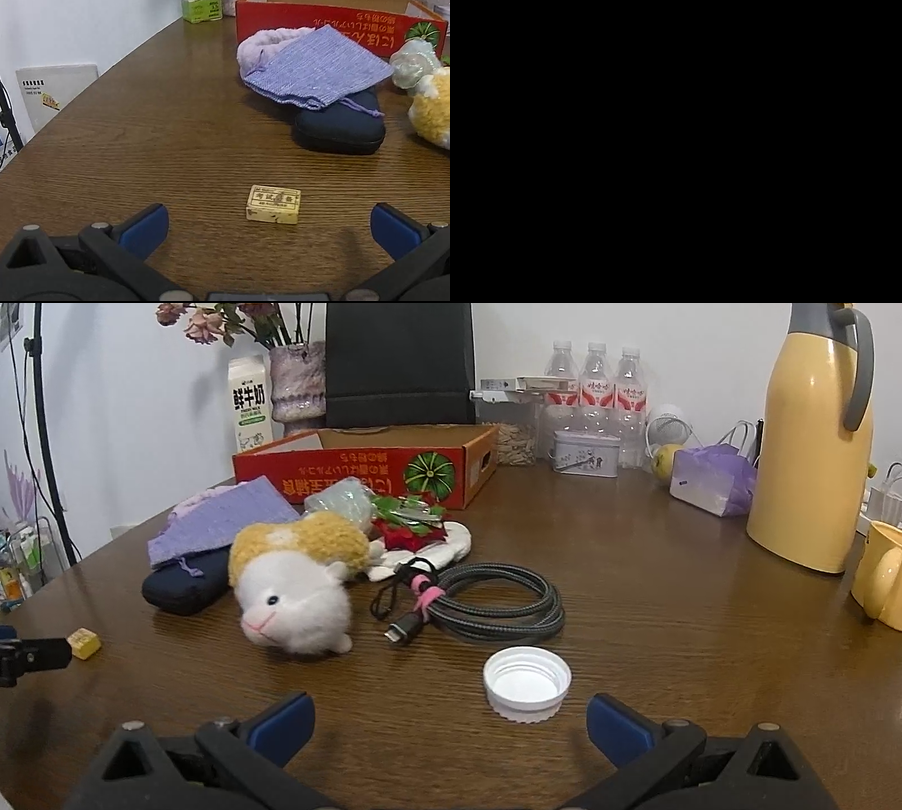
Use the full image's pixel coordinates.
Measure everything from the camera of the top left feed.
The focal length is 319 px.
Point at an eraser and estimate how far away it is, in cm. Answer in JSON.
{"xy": [273, 205], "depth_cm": 18.3}
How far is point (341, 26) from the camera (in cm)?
44.1
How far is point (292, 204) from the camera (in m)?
0.18
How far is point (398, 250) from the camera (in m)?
0.11
